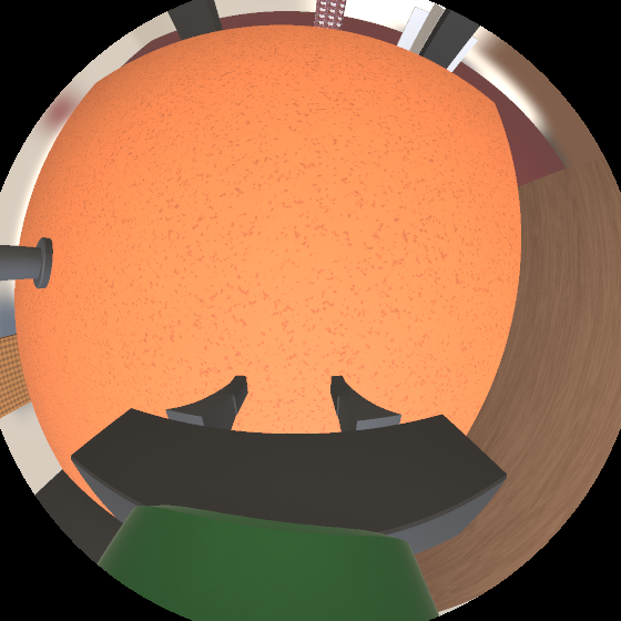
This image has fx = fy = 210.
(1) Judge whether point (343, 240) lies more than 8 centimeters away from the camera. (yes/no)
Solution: Yes
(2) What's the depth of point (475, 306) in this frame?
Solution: Point (475, 306) sits about 16.9 centimeters away.
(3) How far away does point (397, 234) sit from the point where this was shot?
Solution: Approximately 15.8 centimeters.
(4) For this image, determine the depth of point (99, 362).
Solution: Maybe 15.7 centimeters.
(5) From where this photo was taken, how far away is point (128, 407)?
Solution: I'd say 16.4 centimeters.
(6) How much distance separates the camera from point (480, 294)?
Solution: That's 16.8 centimeters.
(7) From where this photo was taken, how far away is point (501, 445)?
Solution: Roughly 26.3 centimeters.
